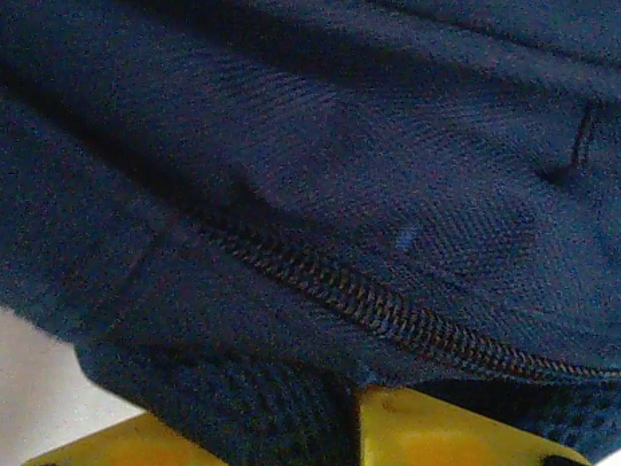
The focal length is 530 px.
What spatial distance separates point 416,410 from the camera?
7.9 centimetres

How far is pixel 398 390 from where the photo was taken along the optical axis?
0.086 m

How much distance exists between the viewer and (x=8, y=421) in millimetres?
91

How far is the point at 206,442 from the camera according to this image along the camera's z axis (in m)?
0.068

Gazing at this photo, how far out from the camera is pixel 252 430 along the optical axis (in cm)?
6.9

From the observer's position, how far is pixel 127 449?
70 mm

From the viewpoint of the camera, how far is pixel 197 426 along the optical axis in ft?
0.236
